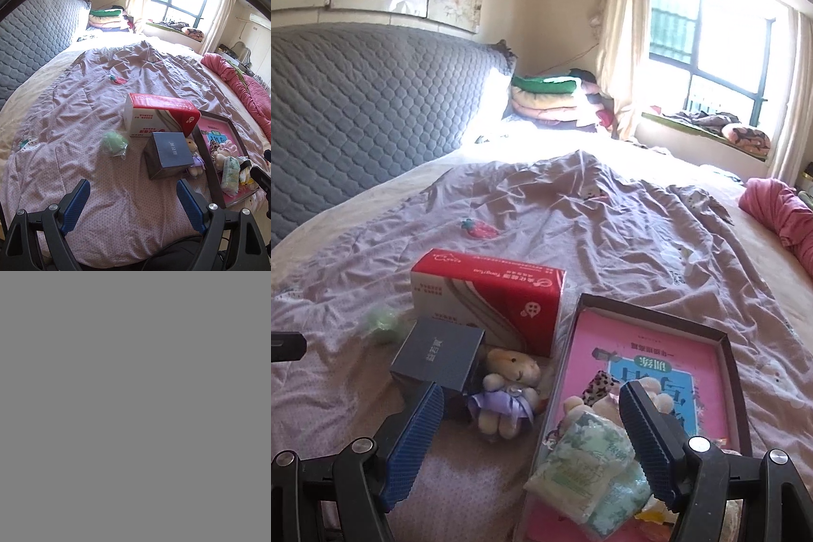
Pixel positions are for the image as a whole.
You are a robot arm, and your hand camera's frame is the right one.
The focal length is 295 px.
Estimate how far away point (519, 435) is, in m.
0.27
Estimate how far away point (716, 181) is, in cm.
121.2
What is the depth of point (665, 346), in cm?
36.3
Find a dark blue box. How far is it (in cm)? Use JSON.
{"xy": [440, 357], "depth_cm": 25.9}
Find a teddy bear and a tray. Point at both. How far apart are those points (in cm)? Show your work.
Teddy bear: pixel (508, 391), depth ≈ 28.2 cm
Tray: pixel (737, 391), depth ≈ 28.6 cm
Offset across the image ≈ 27.4 cm
Depth offset = 28.6 − 28.2 = 0.4 cm
Total distance = √(offset across the image² + depth offset²) = √(27.4² + 0.4²) = 27.4 cm
